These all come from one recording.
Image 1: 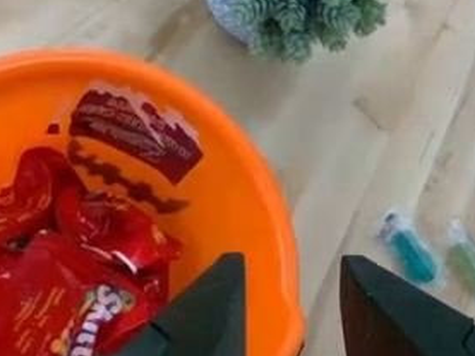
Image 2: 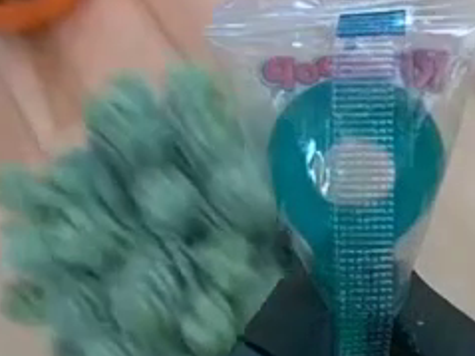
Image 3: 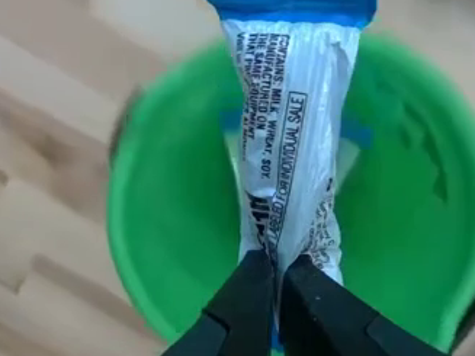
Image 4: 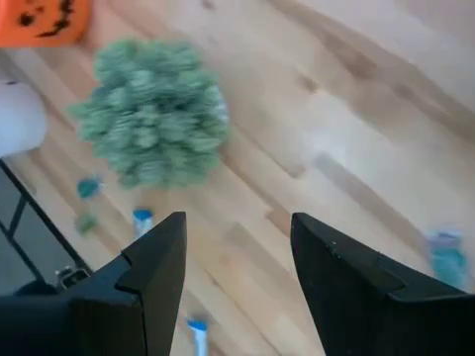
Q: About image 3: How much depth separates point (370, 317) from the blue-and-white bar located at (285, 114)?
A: 3.0 cm.
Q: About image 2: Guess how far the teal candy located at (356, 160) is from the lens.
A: 8.8 cm.
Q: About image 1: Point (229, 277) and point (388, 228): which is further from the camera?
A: Point (388, 228).
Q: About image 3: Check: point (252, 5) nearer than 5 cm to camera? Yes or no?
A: No.
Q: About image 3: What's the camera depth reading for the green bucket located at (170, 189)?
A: 25.6 cm.
